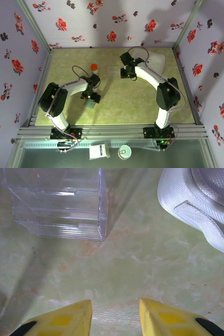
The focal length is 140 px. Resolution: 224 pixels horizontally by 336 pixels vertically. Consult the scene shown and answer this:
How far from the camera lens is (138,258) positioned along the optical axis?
19.6cm

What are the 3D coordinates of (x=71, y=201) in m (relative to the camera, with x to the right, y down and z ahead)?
(-0.059, -0.073, 0.196)

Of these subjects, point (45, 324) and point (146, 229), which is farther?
point (146, 229)

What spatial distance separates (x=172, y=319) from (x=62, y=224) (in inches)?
7.23

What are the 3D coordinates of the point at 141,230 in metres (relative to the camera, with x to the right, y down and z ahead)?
(0.040, -0.031, 0.192)

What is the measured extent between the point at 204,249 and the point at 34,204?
0.829ft

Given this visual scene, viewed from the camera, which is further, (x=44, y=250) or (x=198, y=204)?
(x=44, y=250)

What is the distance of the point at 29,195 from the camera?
0.20m

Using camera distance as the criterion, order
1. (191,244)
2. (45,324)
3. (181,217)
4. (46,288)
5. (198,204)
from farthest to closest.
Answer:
(46,288) → (191,244) → (181,217) → (198,204) → (45,324)

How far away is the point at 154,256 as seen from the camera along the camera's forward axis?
0.635 ft

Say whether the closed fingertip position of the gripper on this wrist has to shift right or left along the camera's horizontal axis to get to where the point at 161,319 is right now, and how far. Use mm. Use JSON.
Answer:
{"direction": "right", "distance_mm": 21}

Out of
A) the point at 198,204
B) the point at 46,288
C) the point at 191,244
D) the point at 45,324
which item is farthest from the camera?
the point at 46,288

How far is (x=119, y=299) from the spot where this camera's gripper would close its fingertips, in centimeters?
11.7

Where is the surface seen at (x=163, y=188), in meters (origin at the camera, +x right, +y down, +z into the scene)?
(0.058, -0.073, 0.154)

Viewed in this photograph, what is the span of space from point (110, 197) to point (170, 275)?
0.458ft

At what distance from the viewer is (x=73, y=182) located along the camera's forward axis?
0.635 feet

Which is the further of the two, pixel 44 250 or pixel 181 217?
pixel 44 250

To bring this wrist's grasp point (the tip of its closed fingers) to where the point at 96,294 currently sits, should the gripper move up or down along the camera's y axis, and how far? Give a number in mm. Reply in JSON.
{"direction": "down", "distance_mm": 27}

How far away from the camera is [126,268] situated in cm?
19.9

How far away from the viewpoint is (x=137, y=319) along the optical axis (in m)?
0.20

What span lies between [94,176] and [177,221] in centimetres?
13.1

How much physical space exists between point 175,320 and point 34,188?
23.6 centimetres

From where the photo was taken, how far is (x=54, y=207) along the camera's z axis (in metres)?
0.20

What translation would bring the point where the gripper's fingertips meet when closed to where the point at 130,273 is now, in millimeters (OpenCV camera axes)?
(24, -5, 106)

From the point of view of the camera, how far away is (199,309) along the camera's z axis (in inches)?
7.68

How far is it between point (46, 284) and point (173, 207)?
21.0cm

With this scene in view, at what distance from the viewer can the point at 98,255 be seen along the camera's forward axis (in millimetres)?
201
